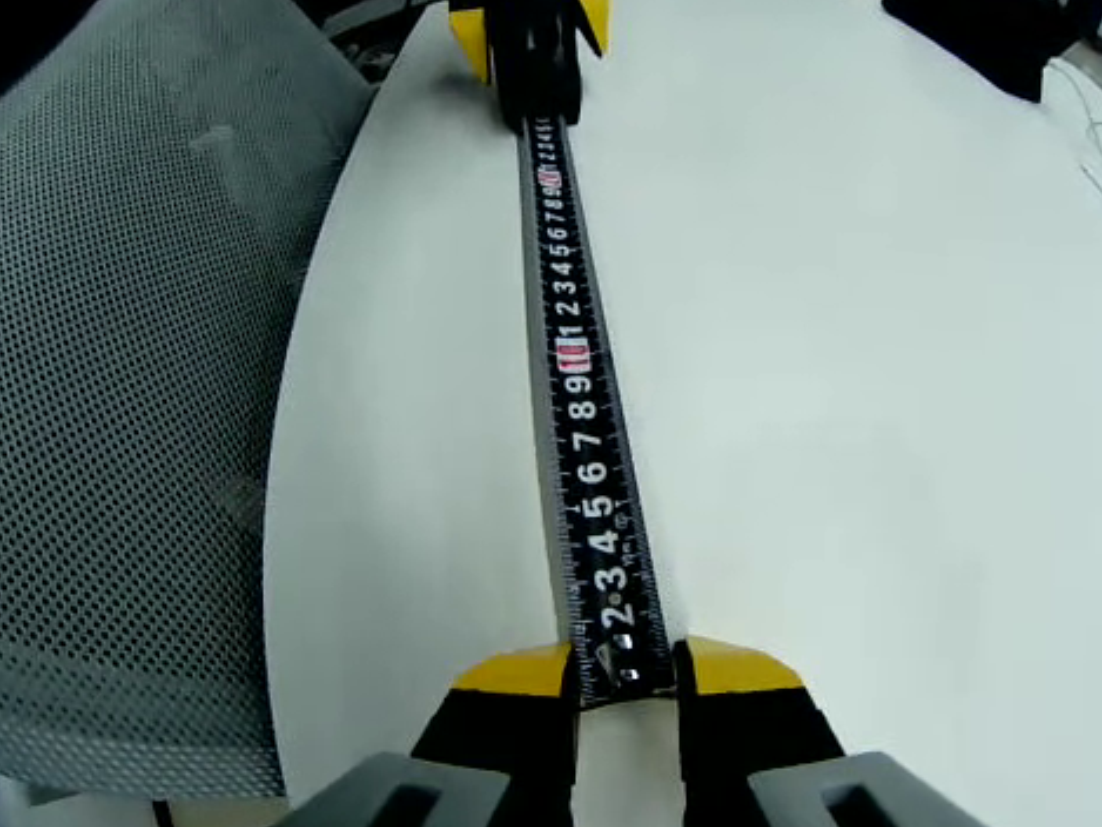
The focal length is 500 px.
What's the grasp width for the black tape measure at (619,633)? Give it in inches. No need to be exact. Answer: 1 in
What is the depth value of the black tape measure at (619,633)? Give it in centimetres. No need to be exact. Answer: 12 cm
